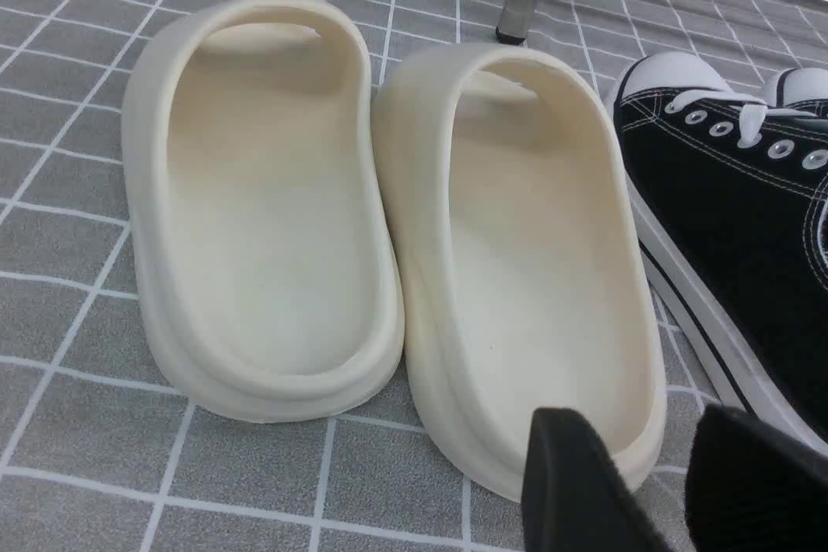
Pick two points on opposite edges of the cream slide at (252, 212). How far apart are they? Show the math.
True size: about 9.1 cm
Endpoints: (133, 229), (379, 195)
Size in pixels = sqrt((379 - 133)^2 + (229 - 195)^2) = 248 px
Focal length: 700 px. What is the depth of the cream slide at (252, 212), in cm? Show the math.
Depth = focal length * true size / size in pixels = 700 * 9.1 / 248 = 25.7 cm
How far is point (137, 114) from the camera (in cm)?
26.6
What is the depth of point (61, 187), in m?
0.301
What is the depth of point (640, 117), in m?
0.335
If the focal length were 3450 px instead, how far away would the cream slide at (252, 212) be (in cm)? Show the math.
Depth = focal length * true size / size in pixels = 3450 * 9.1 / 248 = 126.6 cm
